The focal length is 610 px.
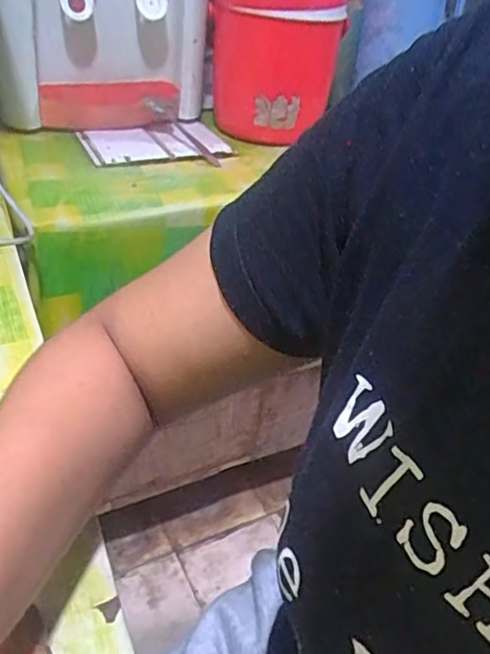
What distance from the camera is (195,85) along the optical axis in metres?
0.997

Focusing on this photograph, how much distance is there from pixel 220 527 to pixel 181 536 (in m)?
0.082

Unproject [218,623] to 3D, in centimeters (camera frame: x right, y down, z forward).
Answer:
(-2.1, 23.4, 48.6)

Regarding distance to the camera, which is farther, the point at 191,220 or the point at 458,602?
the point at 191,220

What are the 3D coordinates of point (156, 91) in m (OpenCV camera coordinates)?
(-0.136, -0.360, 0.928)

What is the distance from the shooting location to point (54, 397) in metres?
0.300

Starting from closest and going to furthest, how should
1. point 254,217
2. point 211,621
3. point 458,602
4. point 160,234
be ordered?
point 458,602
point 254,217
point 211,621
point 160,234

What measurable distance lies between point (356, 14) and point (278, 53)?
0.859 ft

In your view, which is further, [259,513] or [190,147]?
[259,513]

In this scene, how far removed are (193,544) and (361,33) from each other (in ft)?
3.202

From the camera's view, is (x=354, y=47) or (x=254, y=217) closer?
(x=254, y=217)

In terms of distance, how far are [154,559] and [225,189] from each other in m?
0.730

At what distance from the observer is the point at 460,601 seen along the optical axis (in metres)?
0.204

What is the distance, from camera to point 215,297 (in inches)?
11.67

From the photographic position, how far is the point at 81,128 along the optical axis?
0.895m

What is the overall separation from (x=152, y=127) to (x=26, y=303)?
483 mm

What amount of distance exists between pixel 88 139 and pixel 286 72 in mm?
306

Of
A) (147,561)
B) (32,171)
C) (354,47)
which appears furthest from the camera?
(147,561)

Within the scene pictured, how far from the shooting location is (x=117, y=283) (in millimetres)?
751

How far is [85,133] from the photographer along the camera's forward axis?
2.935 ft

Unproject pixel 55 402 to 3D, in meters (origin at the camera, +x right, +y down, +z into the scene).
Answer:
(-0.092, 0.036, 0.298)

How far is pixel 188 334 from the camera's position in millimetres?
314

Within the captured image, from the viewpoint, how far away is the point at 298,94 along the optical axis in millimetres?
894
